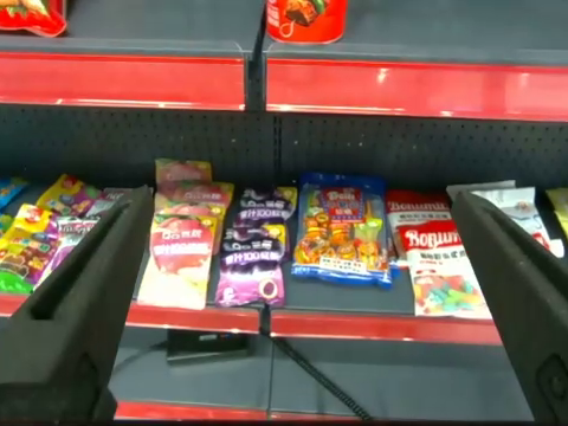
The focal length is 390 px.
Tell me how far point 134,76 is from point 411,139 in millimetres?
529

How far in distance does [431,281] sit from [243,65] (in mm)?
465

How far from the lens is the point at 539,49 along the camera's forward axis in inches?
12.07

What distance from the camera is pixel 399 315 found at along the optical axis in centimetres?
59.3

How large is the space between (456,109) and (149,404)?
849 millimetres

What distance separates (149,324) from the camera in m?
0.617

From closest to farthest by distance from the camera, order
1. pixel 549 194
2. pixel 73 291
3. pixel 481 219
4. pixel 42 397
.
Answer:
pixel 42 397 < pixel 73 291 < pixel 481 219 < pixel 549 194

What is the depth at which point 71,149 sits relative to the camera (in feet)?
2.501

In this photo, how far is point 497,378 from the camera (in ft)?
3.039

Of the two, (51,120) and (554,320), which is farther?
(51,120)

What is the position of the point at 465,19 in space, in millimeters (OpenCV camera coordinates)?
(165, -176, 354)

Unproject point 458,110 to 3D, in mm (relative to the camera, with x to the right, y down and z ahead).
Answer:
(137, -80, 306)

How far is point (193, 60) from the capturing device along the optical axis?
1.007ft

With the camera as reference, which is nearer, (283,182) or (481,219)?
(481,219)

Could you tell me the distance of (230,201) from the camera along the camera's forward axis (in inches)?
28.74

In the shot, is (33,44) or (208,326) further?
(208,326)

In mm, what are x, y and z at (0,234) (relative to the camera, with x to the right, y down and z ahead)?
(-540, 42, 722)

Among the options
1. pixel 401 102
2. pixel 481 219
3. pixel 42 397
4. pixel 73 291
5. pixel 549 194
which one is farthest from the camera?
pixel 549 194

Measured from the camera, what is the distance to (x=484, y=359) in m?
0.953

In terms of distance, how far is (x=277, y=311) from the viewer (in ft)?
1.950

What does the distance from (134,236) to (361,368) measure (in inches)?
35.99

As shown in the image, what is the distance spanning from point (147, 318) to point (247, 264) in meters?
0.182

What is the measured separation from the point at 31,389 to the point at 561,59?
1.218 feet
